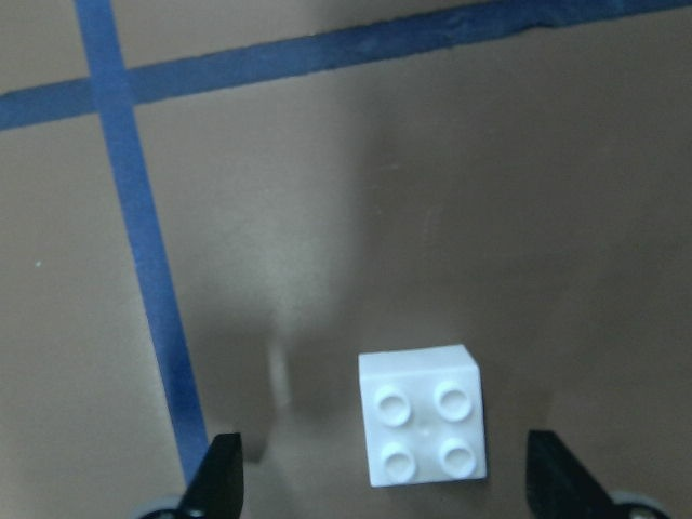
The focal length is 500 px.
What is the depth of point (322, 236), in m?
0.150
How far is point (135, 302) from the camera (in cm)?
15.3
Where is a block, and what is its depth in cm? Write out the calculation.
Pixel: (422, 399)
Edges: (417, 349), (428, 482)
Size in the image = √((428 - 417)² + (482 - 349)²) = 133 px
Physical size ≈ 3.7 cm
Distance from the camera = focal length · physical size / size in the image = 500 · 3.7 / 133 = 13.9 cm
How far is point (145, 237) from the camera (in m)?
0.150
